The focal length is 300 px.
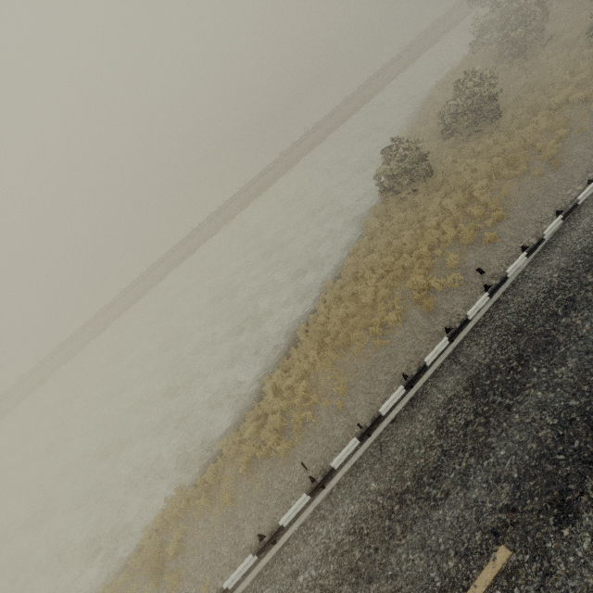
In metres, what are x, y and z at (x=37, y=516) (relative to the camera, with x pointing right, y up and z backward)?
(-14.49, -12.32, -16.59)

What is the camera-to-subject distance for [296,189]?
29.3 metres

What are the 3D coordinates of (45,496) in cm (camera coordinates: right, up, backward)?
(-1481, -1180, -1752)

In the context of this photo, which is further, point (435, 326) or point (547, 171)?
point (547, 171)

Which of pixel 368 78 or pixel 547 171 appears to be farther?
pixel 368 78

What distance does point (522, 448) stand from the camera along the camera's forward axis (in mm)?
6863

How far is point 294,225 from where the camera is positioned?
23.8 metres

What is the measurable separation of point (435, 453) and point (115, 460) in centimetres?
1662

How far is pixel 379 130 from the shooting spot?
2747 cm

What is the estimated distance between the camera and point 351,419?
388 inches

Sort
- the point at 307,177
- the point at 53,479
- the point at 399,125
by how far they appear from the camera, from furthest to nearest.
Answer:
the point at 307,177, the point at 399,125, the point at 53,479

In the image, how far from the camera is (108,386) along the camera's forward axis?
23.0 metres

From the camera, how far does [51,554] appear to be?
14000 millimetres

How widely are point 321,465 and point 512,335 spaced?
6994mm

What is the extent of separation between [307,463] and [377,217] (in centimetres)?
1352

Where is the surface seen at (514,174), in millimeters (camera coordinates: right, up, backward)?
(9855, 5503, -13391)

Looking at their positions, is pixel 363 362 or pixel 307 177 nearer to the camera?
pixel 363 362

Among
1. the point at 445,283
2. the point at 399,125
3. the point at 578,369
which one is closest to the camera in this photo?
the point at 578,369

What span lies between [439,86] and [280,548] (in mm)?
33395

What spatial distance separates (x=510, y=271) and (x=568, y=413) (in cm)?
442

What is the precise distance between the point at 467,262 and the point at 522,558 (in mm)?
8967
